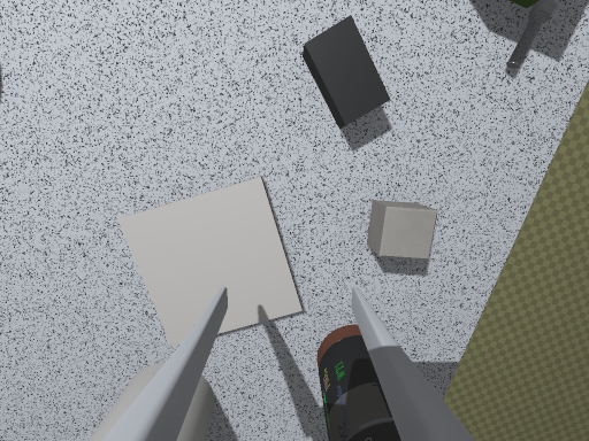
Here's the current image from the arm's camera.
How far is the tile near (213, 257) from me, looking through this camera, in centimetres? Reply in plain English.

The tile near (213, 257) has a depth from the camera of 21.7 centimetres.

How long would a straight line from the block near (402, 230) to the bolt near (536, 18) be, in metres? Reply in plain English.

From the block near (402, 230) to the bolt near (536, 18) it is 0.161 metres.

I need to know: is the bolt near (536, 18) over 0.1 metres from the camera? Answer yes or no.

yes

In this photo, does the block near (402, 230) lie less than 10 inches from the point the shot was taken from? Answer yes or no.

yes

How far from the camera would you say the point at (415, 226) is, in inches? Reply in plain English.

In camera coordinates, the point at (415, 226) has a depth of 7.5 inches.

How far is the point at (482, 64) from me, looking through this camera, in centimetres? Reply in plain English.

The camera is separated from the point at (482, 64) by 20.2 centimetres.

